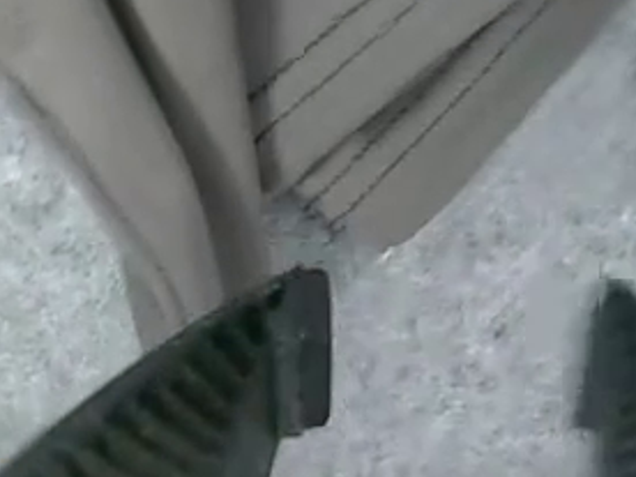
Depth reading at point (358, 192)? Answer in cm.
I'd estimate 21.8 centimeters.
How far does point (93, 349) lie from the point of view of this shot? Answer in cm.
The camera is 22.9 centimeters from point (93, 349).
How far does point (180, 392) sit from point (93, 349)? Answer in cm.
approx 12.5 centimeters
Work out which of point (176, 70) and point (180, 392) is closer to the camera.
I'd say point (180, 392).
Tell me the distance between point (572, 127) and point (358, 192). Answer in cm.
That's roughly 4.7 centimeters.
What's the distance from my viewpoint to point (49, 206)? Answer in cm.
I'd say 21.8 centimeters.
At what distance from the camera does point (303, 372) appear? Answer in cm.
Approximately 12.2 centimeters.
